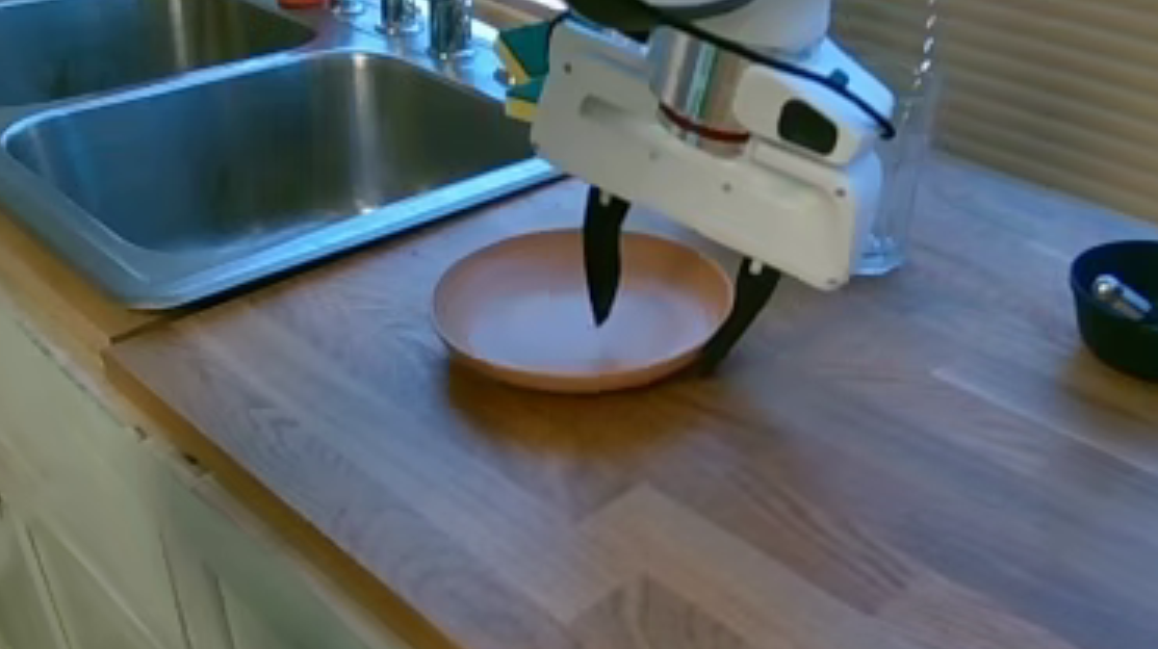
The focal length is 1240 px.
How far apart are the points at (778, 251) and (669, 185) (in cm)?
7.0
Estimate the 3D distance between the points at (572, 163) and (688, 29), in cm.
12.7
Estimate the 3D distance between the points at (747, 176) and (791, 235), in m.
0.039
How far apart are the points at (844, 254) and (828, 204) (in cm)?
2.8
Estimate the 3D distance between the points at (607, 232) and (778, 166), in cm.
12.4
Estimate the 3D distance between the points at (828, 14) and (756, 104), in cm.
5.7
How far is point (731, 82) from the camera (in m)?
0.600
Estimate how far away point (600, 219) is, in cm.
71.5
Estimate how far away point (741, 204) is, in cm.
65.8
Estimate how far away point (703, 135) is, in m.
0.634
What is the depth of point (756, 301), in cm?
69.2
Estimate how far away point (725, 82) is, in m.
0.601
